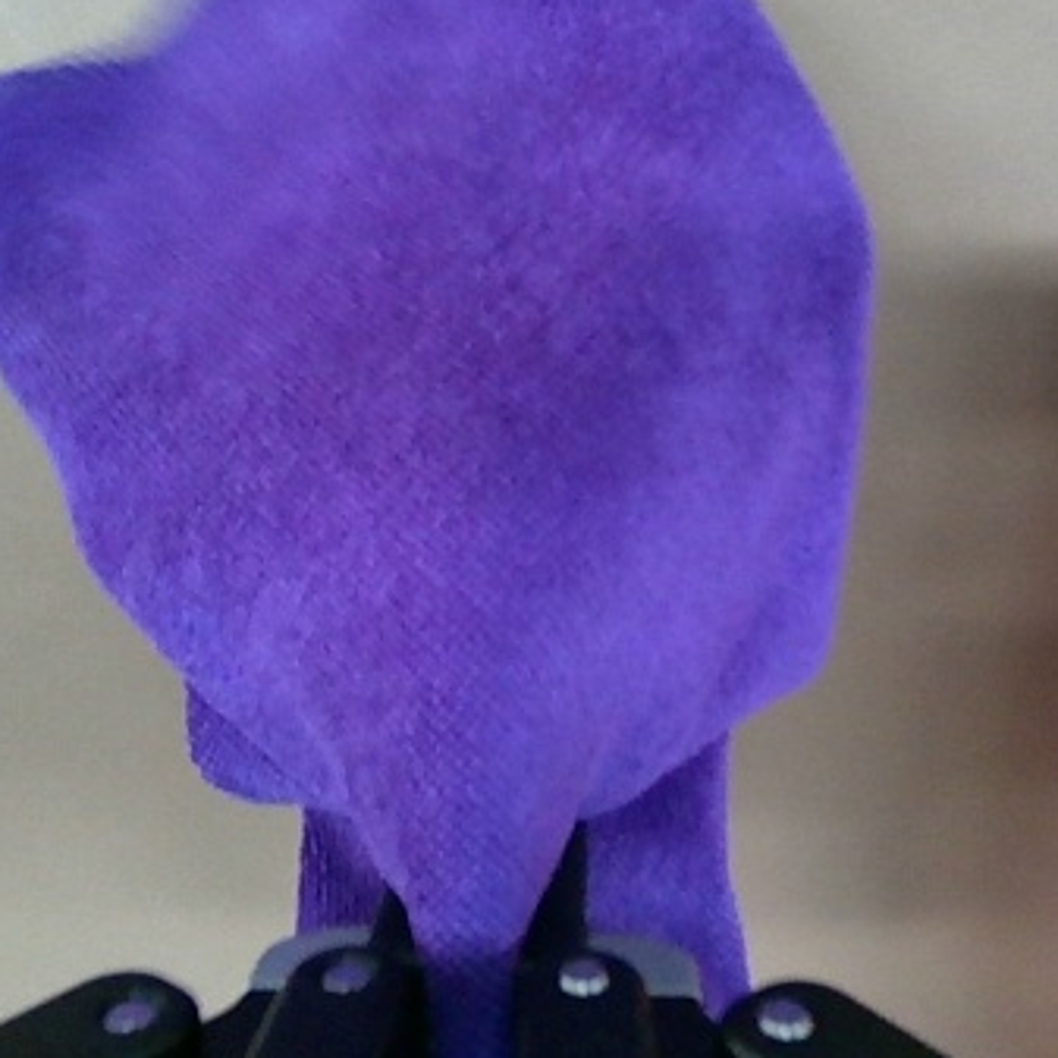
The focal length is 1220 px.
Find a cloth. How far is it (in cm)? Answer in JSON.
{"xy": [419, 296], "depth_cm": 18.3}
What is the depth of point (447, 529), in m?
0.168
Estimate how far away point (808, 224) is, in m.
0.193
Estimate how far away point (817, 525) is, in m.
0.196
